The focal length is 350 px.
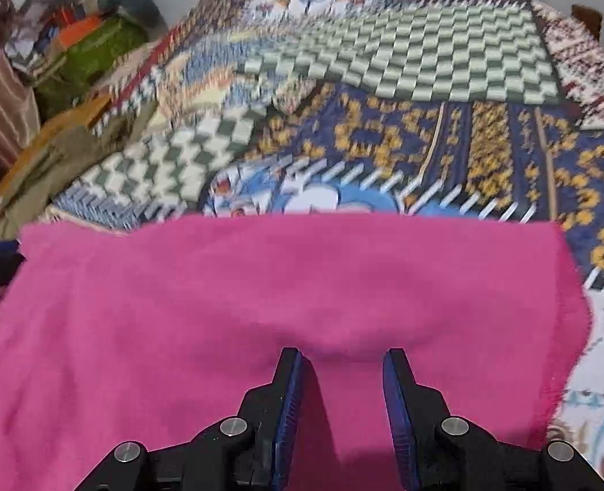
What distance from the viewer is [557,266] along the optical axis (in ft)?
0.38

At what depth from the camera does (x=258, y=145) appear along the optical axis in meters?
0.23

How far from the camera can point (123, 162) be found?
0.795 ft

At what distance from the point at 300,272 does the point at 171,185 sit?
0.12 meters

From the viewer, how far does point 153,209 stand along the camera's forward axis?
20.8 centimetres

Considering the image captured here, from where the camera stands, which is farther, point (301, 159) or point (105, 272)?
point (301, 159)

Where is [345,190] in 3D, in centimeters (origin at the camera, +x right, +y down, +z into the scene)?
(2.2, -2.8, 17.5)

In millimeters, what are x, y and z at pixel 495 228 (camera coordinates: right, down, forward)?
(83, -9, 136)

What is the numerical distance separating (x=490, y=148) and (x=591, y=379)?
14.1 centimetres

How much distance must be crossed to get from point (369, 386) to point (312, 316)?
32mm

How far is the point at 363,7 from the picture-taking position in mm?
370

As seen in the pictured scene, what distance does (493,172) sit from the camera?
0.17 metres

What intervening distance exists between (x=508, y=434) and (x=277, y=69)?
0.981 ft

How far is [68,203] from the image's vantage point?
233mm

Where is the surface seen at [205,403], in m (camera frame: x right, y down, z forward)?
(-0.034, 0.053, 0.110)

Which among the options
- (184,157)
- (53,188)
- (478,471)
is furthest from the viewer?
(53,188)

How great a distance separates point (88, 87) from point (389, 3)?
1.39 metres

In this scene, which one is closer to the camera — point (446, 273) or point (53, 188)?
point (446, 273)

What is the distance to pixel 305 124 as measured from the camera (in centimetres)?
23.2

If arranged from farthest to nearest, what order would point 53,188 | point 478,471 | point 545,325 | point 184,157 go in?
point 53,188, point 184,157, point 545,325, point 478,471

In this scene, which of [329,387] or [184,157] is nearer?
[329,387]

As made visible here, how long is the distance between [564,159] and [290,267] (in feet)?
0.55

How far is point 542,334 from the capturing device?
0.10 meters
